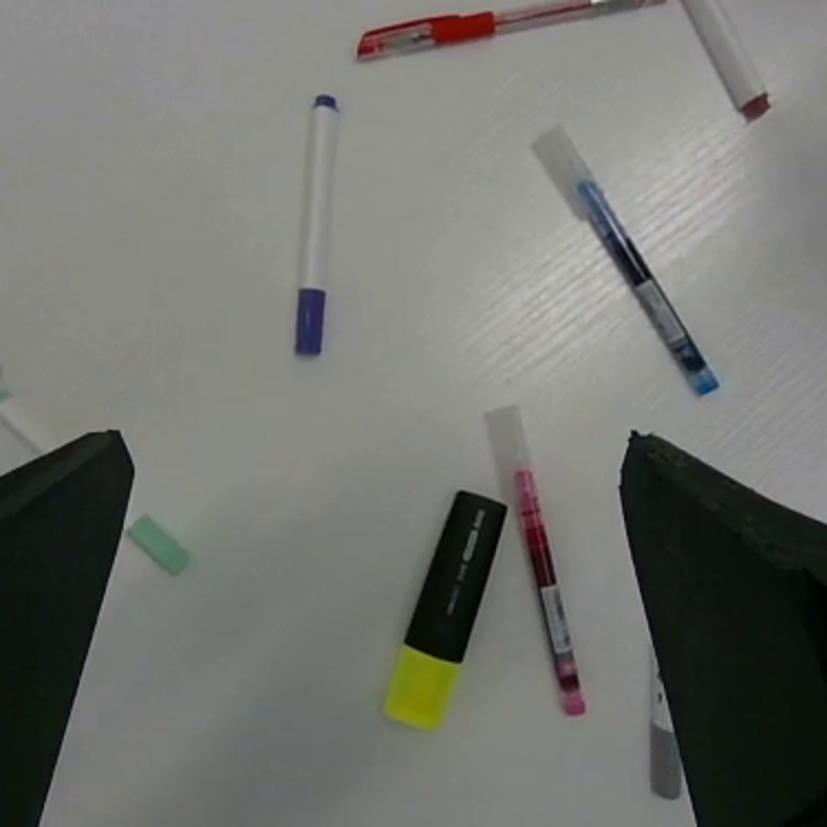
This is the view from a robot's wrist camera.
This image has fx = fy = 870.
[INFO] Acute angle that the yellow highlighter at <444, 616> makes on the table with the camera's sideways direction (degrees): 71 deg
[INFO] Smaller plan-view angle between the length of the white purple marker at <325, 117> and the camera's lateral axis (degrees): 87 deg
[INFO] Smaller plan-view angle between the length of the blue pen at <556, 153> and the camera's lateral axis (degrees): 58 deg
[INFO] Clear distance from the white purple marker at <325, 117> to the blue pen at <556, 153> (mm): 92 mm
